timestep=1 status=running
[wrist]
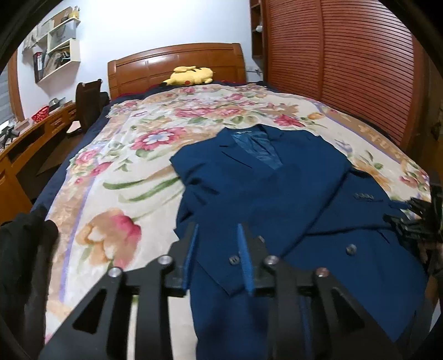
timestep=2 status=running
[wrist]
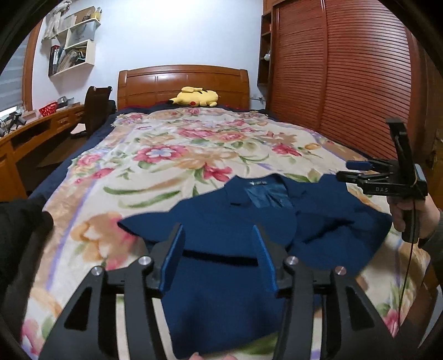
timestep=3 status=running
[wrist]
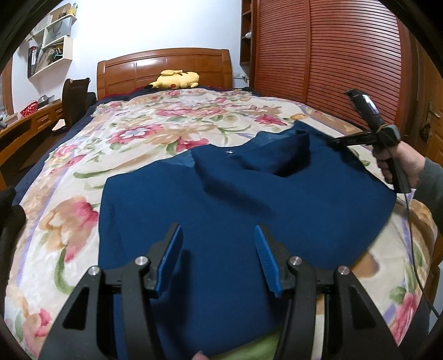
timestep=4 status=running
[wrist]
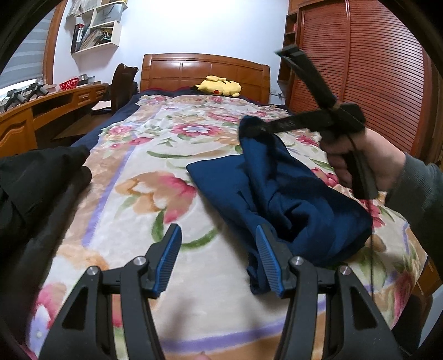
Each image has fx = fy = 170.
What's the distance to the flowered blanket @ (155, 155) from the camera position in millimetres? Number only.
426

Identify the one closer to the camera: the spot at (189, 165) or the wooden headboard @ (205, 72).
spot at (189, 165)

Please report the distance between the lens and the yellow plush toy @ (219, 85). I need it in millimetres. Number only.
1471

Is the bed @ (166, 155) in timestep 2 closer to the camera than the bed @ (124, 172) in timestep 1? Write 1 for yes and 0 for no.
0

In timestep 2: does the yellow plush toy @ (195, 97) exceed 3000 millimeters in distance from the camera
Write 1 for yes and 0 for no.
0

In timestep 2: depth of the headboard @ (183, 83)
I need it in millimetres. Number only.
1551

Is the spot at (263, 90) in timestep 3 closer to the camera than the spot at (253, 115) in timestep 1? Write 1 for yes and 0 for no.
0

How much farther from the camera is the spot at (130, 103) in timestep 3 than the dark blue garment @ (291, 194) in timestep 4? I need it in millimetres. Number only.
910

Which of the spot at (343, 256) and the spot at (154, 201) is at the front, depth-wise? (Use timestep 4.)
spot at (343, 256)

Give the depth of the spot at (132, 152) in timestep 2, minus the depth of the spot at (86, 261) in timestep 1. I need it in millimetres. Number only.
410

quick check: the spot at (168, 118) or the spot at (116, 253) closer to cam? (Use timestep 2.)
spot at (116, 253)

